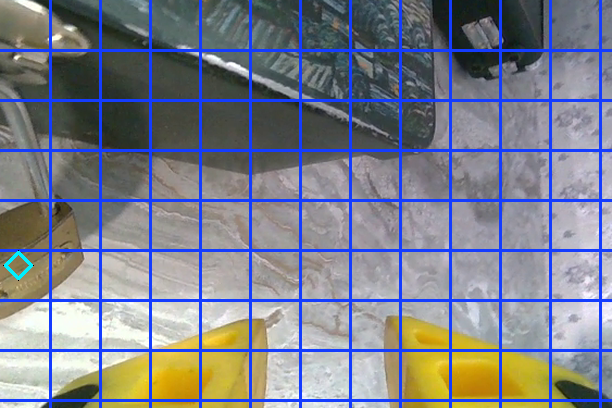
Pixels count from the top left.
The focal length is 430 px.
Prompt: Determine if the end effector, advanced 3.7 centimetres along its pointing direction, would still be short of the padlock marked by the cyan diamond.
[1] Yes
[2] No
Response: [2] No

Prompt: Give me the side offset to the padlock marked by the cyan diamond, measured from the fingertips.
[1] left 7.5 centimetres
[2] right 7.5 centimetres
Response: [1] left 7.5 centimetres

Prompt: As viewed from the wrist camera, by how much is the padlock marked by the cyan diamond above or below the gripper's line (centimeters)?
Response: Up 0.8 centimetres

